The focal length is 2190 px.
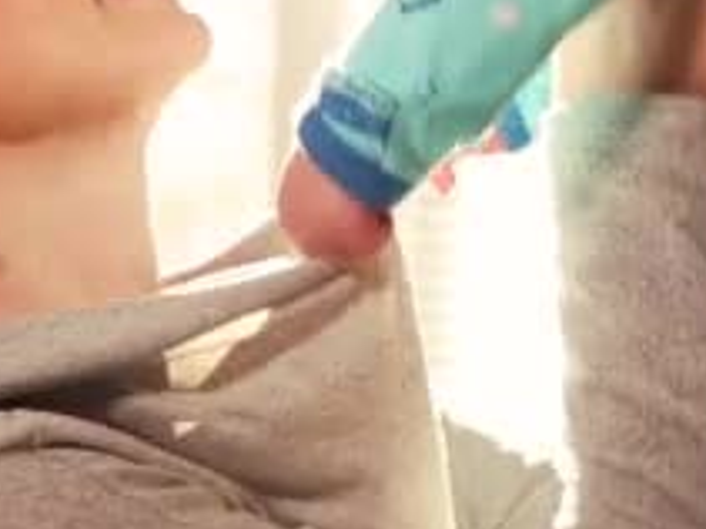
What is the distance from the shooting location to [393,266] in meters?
1.07

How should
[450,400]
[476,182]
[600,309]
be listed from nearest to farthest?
[600,309]
[450,400]
[476,182]

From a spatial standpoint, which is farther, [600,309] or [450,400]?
[450,400]

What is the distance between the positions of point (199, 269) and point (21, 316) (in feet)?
0.38

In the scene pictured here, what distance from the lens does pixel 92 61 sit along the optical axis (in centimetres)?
104

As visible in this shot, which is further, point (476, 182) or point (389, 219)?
point (476, 182)

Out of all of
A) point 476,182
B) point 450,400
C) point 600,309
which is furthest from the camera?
point 476,182

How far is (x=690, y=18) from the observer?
94cm

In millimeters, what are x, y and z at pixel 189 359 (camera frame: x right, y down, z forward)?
(-78, 45, 1044)

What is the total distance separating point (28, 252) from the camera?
1.10 m

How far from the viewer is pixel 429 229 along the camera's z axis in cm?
228

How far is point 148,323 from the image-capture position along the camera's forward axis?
0.99 meters

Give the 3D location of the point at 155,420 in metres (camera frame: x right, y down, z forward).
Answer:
(-0.09, 0.07, 1.00)

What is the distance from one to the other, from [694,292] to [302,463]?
206 mm

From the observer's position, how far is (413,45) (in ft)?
2.88

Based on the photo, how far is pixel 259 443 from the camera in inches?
39.2

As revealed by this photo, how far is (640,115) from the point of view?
36.3 inches

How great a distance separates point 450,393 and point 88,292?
0.70 m

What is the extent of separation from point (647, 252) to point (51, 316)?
281 millimetres

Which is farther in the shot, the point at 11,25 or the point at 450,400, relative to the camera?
the point at 450,400

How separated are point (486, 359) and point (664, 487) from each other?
1.32 metres

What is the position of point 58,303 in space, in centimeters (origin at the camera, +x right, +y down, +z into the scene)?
(-15, 2, 110)

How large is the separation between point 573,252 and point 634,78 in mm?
81
